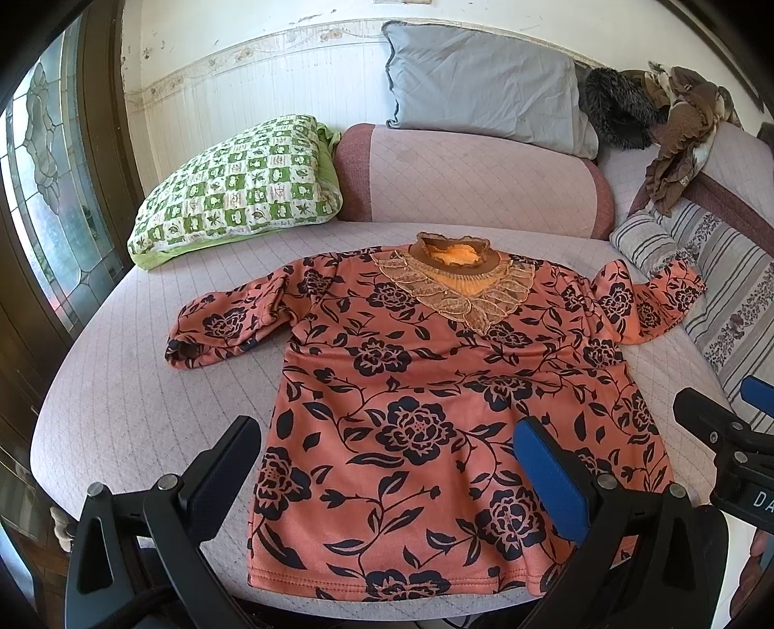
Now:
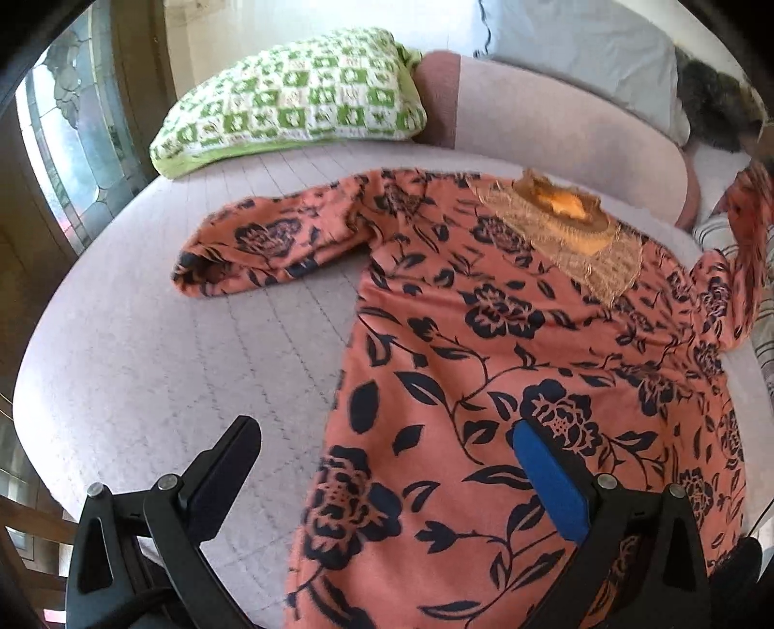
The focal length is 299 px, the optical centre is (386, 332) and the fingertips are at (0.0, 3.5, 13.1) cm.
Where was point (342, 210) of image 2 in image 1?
[268, 302]
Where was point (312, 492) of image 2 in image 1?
[259, 475]
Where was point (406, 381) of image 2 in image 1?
[309, 407]
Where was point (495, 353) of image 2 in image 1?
[370, 385]
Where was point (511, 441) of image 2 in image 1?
[380, 439]
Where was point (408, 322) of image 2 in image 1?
[314, 372]
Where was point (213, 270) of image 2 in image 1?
[191, 350]
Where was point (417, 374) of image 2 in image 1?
[315, 403]
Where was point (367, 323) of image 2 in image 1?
[287, 376]
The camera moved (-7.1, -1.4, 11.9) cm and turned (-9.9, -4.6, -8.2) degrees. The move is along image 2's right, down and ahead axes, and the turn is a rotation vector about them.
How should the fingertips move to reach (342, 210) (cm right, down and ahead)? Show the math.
Same point in image 1: (268, 302)
Lens distortion: too large to triangulate
Depth by eye ≈ 23.4 cm
Right of the camera ≈ -3.8 cm
Down from the camera ≈ -10.2 cm
Offset = (right, down, depth) − fingertips = (-3.8, -10.2, 23.4) − (0.0, 3.5, 13.1) = (-3.8, -13.7, 10.3) cm
Between the fingers? no
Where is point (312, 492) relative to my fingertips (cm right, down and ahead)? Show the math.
Same point in image 1: (259, 475)
Lens distortion: too large to triangulate
Depth by eye ≈ 14.1 cm
Right of the camera ≈ -4.0 cm
Down from the camera ≈ 8.7 cm
Offset = (right, down, depth) − fingertips = (-4.0, 8.7, 14.1) − (0.0, 3.5, 13.1) = (-4.0, 5.2, 1.0) cm
Between the fingers? no
